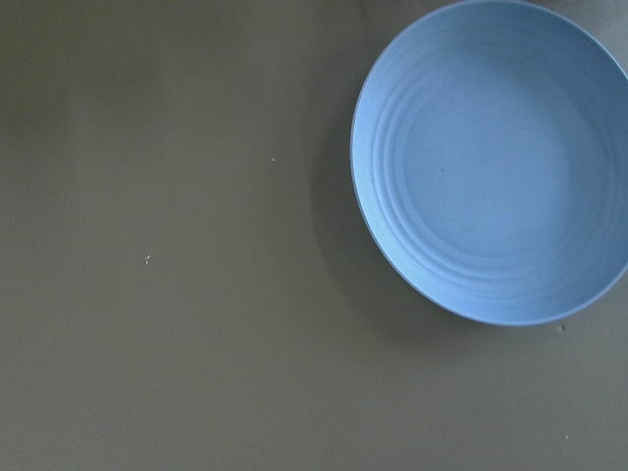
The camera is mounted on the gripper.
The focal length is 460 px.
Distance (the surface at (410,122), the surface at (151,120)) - 18.0 cm
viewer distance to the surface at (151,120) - 30.7 cm
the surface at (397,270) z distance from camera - 29.6 cm
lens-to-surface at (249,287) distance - 30.9 cm
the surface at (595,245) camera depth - 33.5 cm
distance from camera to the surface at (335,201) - 32.2 cm
